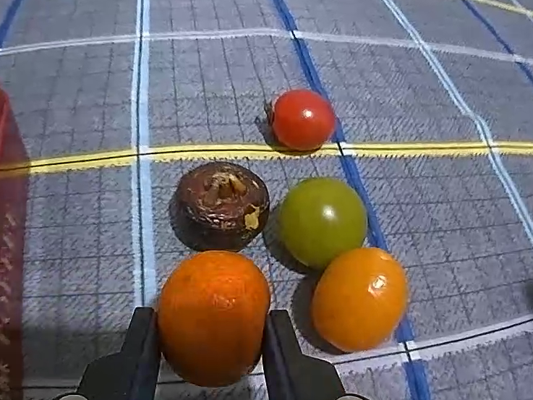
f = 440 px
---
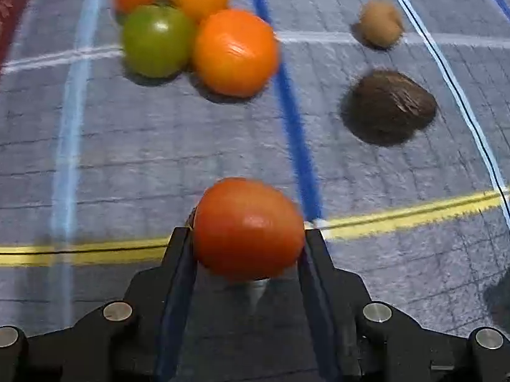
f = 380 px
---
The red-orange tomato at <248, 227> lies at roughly 9.9 centimetres from the camera.
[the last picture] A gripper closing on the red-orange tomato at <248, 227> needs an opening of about 3.1 centimetres.
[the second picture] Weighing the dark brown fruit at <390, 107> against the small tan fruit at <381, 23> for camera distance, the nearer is the dark brown fruit.
